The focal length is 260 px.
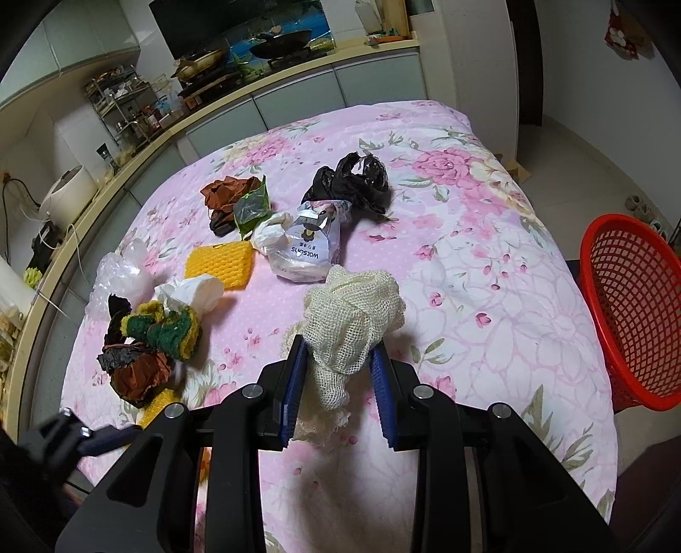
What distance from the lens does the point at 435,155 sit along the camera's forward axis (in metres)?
0.25

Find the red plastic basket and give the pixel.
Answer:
(634, 315)

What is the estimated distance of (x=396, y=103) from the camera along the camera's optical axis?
0.39 meters

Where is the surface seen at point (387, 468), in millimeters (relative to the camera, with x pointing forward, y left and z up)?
(105, -25, -96)

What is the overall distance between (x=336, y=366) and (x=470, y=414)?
0.06 m

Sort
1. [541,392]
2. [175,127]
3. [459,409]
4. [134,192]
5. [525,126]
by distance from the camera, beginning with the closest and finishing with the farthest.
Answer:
[459,409]
[541,392]
[134,192]
[175,127]
[525,126]

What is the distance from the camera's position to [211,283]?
195 mm

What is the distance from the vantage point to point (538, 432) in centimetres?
8.7

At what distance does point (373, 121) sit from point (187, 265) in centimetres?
33.8

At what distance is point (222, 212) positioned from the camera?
26.3cm

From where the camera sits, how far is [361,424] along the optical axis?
0.408 feet

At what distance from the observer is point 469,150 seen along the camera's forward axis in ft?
0.80

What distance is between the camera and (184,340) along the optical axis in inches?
6.35

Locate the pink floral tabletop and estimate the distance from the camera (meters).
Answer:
(490,298), 0.142 meters

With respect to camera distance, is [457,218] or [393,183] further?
[393,183]

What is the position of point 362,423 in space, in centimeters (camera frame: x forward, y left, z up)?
(12.4, -1.3, -7.7)

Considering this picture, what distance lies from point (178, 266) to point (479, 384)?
31.6cm

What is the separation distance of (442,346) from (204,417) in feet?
0.40

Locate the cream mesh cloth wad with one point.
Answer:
(351, 319)

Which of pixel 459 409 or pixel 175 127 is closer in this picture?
pixel 459 409
